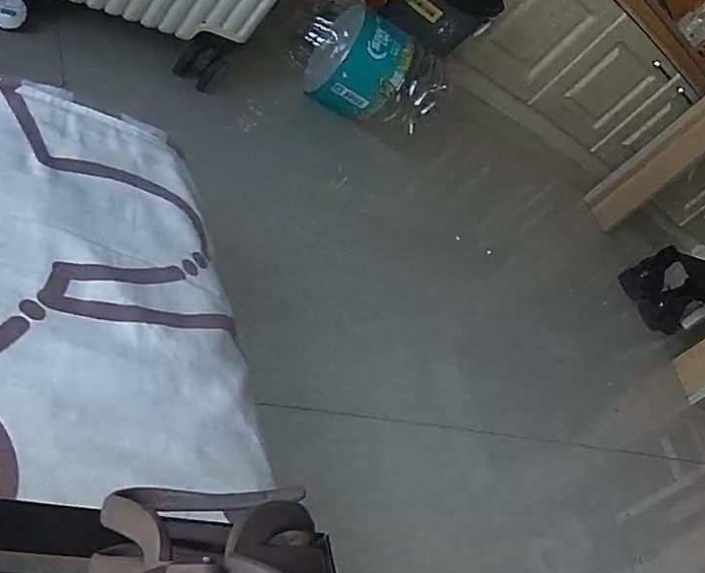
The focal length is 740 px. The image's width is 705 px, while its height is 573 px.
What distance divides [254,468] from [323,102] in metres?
0.86

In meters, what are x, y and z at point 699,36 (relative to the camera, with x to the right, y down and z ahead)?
(1.379, -1.015, 2.537)

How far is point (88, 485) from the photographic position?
30.9 centimetres

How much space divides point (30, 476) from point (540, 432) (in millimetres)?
841

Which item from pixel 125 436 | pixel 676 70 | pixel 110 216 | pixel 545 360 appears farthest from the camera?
pixel 676 70

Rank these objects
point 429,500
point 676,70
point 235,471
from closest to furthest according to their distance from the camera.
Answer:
point 235,471
point 429,500
point 676,70

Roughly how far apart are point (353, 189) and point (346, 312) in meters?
0.27

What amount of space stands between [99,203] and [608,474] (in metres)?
0.95

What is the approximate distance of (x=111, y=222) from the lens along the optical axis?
0.43 meters

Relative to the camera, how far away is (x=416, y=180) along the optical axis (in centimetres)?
123.0

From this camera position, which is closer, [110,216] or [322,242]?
[110,216]

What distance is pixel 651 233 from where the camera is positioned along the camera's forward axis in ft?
7.34

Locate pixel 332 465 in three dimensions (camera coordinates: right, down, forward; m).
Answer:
(-0.018, 0.171, 0.691)

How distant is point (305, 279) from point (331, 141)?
0.35 meters

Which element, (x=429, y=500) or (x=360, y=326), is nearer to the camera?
(x=429, y=500)

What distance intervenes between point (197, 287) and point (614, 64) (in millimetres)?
1768

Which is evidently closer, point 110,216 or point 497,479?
point 110,216

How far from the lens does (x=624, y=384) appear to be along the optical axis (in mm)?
1386

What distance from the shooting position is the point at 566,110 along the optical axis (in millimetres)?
1979

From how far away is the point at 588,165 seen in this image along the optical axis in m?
2.16

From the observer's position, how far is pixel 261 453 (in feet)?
1.32

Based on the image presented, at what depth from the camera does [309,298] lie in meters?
0.83

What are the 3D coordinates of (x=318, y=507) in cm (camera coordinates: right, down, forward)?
(-2.8, 20.0, 64.6)
